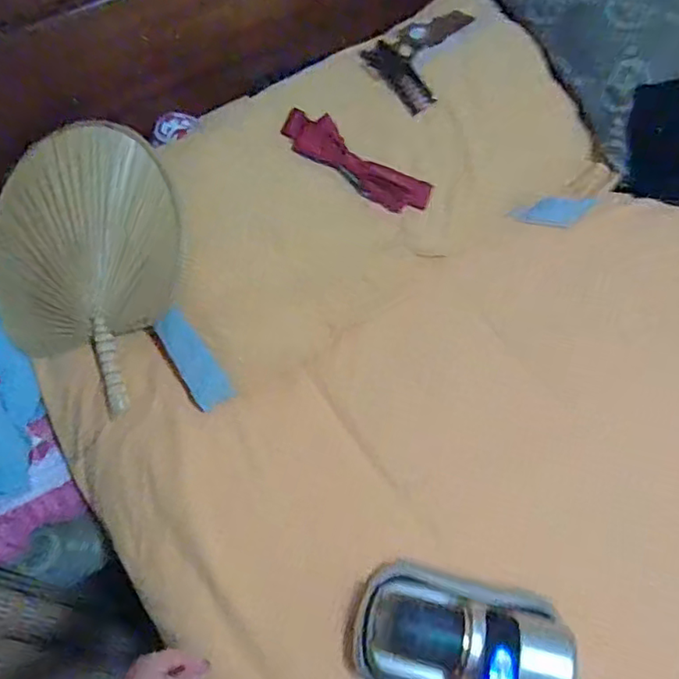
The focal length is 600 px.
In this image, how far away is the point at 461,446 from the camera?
80.0 centimetres

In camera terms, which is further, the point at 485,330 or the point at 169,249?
the point at 485,330

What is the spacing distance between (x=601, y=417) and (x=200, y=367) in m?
0.504

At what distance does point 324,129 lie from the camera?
0.790 metres

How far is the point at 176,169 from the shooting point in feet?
2.336

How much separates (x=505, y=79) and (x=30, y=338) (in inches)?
28.45

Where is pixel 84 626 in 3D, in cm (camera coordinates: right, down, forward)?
(-35.0, 39.4, 84.0)

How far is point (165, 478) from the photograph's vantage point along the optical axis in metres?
0.735

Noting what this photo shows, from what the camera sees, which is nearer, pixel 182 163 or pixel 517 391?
pixel 182 163

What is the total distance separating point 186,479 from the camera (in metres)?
0.738

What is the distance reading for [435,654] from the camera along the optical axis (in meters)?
0.605

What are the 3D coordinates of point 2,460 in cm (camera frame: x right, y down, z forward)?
(-41.8, 15.0, 75.8)

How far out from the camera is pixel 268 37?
956 millimetres

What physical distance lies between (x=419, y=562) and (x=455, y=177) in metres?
0.511

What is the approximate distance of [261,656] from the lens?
71.5 centimetres

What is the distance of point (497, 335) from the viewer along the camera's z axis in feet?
2.645

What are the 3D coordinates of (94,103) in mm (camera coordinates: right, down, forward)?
(-351, -338, 866)

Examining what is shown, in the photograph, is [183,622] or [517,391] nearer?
[183,622]

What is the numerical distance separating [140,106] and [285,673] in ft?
2.617

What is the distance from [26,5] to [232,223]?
37.5 cm

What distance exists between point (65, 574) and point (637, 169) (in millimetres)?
974
